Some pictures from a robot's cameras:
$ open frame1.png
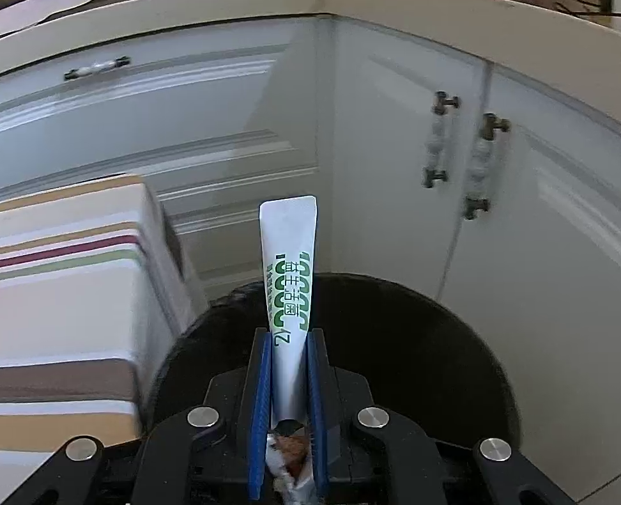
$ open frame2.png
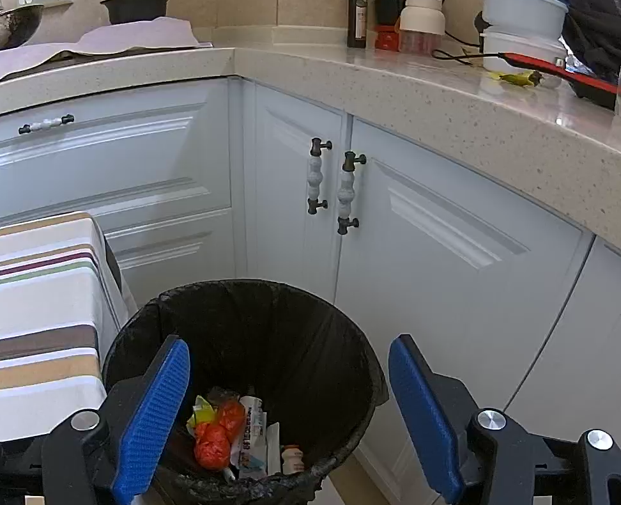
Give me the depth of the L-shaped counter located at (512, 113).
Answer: 258 mm.
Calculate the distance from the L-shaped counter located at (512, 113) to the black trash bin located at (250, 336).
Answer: 386 mm.
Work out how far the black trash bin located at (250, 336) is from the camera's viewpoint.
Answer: 487 mm.
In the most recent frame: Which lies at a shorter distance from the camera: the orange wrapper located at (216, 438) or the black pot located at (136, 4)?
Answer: The orange wrapper.
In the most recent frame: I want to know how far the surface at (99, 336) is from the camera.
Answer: 307 mm.
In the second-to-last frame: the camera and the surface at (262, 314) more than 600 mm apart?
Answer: No.
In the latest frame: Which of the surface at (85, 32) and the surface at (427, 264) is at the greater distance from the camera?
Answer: The surface at (85, 32).
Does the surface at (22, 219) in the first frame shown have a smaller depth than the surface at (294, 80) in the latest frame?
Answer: Yes.
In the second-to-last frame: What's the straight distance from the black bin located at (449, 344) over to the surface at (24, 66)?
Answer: 727 mm.
